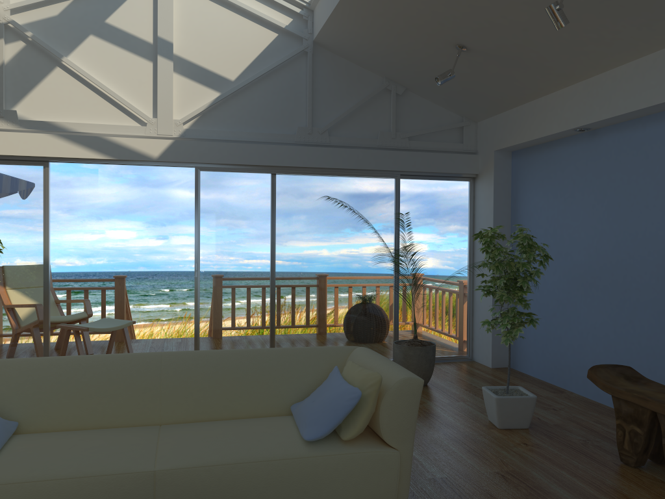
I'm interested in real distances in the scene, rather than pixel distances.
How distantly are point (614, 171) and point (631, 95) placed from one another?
2.13ft

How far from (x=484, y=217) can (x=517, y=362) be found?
4.94 ft

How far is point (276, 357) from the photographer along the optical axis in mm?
3268

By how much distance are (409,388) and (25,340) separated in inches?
156

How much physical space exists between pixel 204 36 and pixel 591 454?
186 inches

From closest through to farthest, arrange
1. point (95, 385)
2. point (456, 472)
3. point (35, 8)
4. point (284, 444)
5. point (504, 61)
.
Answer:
1. point (284, 444)
2. point (95, 385)
3. point (456, 472)
4. point (504, 61)
5. point (35, 8)

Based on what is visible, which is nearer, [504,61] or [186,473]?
[186,473]

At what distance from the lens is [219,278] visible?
5.52 metres

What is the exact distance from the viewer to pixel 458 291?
621 cm

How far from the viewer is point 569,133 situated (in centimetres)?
486

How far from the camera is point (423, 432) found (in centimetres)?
387

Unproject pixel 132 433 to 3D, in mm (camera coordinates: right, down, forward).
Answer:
(-963, 885, 2769)

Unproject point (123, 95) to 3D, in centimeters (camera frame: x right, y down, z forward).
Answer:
(-193, -141, 530)

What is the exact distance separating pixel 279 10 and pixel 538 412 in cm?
433

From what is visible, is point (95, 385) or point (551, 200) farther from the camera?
point (551, 200)

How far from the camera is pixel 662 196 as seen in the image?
13.2 feet

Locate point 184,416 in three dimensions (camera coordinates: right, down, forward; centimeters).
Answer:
(-77, 88, 301)

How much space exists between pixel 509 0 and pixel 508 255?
1.72 metres

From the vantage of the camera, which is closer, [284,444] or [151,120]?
[284,444]

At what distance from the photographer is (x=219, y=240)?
551 centimetres

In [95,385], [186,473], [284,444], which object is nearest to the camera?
[186,473]

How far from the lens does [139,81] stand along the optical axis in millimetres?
5333

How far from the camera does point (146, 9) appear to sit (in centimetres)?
534
